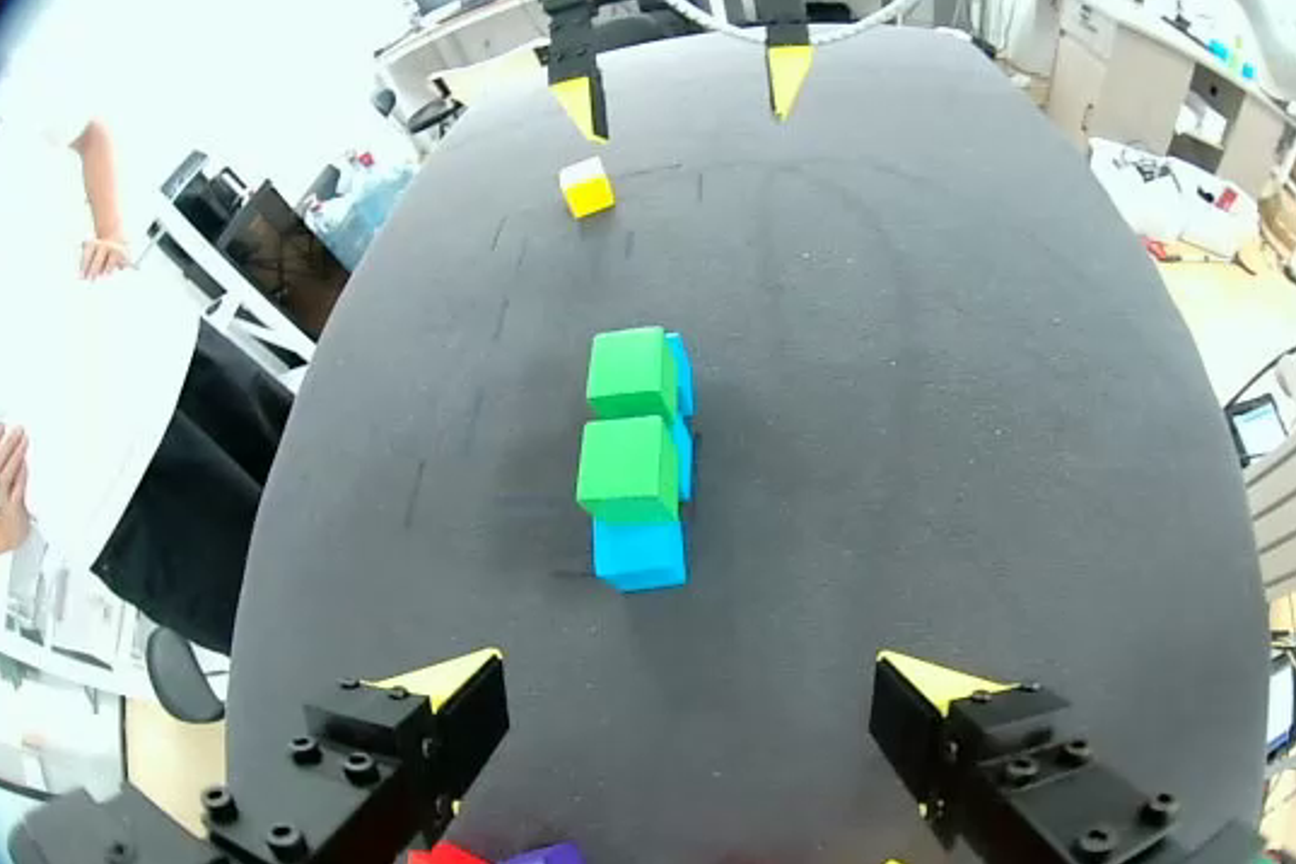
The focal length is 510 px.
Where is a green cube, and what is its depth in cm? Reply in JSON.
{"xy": [628, 464], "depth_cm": 17.5}
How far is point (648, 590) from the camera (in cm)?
21.6
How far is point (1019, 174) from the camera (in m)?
0.279
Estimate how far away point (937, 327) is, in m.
0.239
